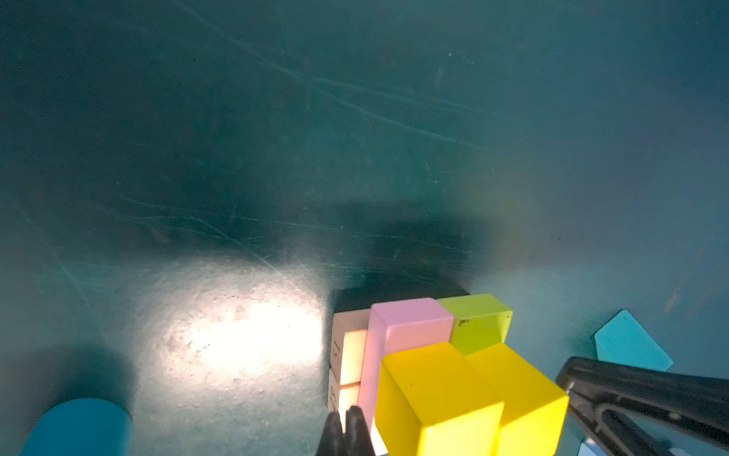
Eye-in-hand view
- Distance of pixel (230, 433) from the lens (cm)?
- Close to 13.3 centimeters.
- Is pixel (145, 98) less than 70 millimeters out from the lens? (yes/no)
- No
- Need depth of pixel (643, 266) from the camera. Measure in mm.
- That's 224 millimeters.
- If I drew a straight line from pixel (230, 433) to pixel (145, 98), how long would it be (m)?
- Close to 0.127 meters.
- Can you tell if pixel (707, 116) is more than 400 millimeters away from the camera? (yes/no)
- No
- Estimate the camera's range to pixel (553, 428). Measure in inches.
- Estimated at 4.6 inches.
